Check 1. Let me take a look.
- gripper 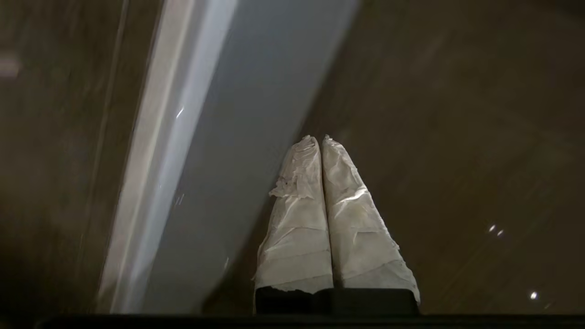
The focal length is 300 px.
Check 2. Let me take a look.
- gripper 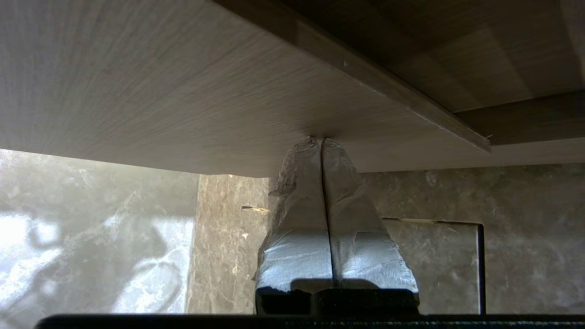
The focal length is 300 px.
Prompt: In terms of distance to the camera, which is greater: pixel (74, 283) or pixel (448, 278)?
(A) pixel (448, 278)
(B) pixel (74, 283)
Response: (B)

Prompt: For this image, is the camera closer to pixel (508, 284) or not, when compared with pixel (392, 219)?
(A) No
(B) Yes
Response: (B)

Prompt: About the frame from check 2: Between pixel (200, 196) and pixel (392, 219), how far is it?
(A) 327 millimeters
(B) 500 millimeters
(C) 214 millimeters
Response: (A)

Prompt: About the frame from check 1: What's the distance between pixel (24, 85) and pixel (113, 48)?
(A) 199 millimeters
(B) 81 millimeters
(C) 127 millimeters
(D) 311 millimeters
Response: (A)

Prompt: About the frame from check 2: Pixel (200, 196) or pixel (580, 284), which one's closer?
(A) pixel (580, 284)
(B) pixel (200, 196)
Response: (A)

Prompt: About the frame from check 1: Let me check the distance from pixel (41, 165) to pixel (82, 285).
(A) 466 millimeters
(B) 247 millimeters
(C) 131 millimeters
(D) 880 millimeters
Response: (B)

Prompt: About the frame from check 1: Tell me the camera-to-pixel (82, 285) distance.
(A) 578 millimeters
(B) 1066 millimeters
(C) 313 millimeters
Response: (A)

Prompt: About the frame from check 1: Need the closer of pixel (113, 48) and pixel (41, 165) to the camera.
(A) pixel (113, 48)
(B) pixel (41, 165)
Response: (A)

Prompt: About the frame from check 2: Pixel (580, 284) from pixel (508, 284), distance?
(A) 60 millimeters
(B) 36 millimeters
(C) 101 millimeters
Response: (B)

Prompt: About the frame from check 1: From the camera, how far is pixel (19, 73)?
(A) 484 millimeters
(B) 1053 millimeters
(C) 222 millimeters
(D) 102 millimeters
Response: (A)

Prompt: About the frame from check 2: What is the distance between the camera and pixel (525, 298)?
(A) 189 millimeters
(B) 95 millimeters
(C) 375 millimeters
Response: (A)

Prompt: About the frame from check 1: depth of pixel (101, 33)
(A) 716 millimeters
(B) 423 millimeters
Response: (B)

